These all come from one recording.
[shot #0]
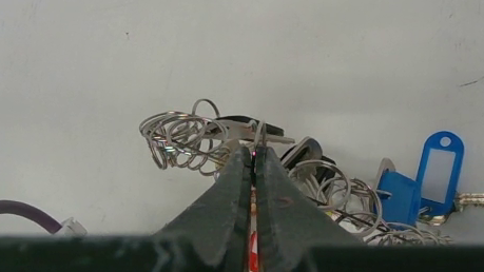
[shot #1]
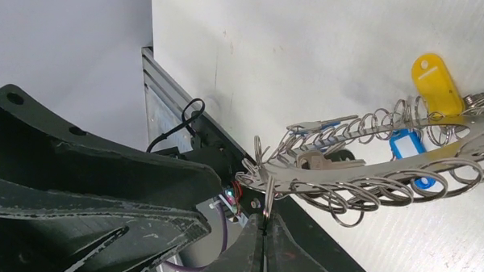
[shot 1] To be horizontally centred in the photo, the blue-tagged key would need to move left.
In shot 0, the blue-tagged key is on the right.
